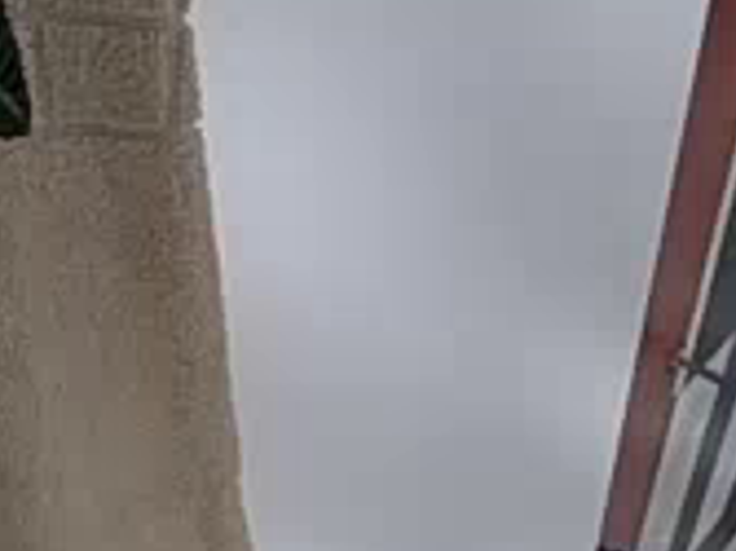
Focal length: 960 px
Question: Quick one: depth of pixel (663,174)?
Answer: Approx. 58 cm

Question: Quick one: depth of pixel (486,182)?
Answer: Approx. 43 cm

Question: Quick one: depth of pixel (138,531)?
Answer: Approx. 33 cm

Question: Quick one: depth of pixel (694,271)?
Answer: Approx. 361 cm

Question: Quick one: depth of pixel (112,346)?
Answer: Approx. 29 cm

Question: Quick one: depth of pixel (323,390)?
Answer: Approx. 39 cm

